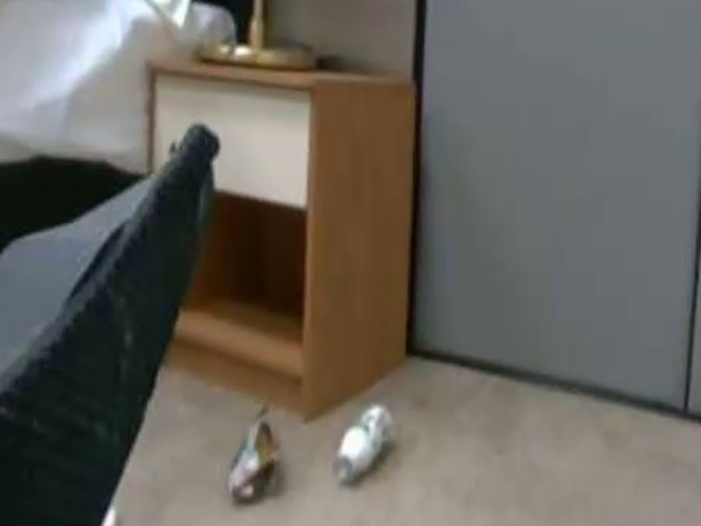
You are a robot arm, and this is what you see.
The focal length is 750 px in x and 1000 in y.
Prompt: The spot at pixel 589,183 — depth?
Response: 52.5 in

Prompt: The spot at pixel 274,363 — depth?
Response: 52.8 in

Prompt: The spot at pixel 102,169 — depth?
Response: 53.9 in

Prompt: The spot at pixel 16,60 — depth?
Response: 45.9 in

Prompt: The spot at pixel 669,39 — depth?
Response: 48.3 in

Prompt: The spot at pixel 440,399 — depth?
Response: 53.9 in

